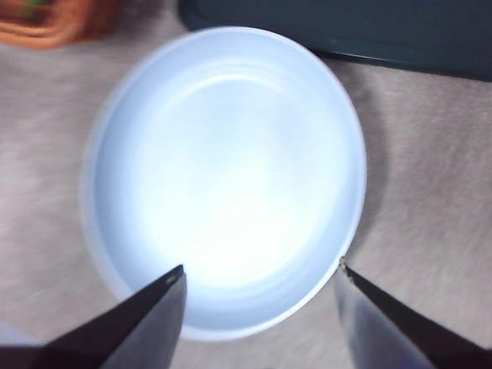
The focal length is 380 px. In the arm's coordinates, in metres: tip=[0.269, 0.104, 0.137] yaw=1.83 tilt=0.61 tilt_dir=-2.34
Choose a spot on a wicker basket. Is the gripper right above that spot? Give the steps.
Wicker basket: pixel (58, 23)
Going straight down, the gripper lands at: (320, 277)
Error right in the picture ~ -0.166 m
Error up in the picture ~ 0.164 m
Picture right, in the arm's axes = (cos(yaw), sin(yaw)) = (cos(1.83), sin(1.83)) = (-0.256, 0.967)
Picture up, in the arm's axes = (-sin(yaw), cos(yaw)) = (-0.967, -0.256)
Move = error right * picture right + error up * picture up = -0.166 * (-0.256, 0.967) + 0.164 * (-0.967, -0.256) = (-0.116, -0.203) m
New position = tip + move = (0.269, 0.104) + (-0.116, -0.203) = (0.153, -0.099) m
Length of the move = sqrt((-0.116)**2 + (-0.203)**2) = 0.234 m
Lined up (within 0.02 m)? 0.234 >= 0.02, so no
